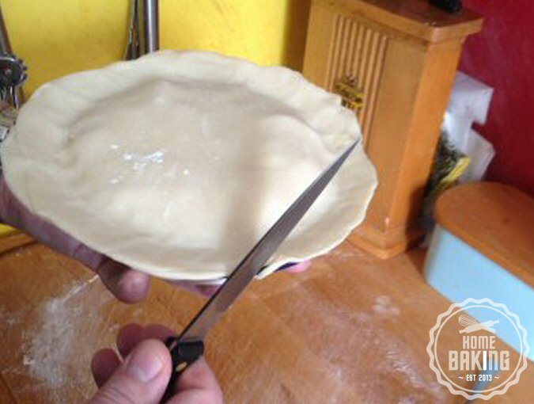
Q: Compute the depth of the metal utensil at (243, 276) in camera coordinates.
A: It's 63.8 centimeters away.
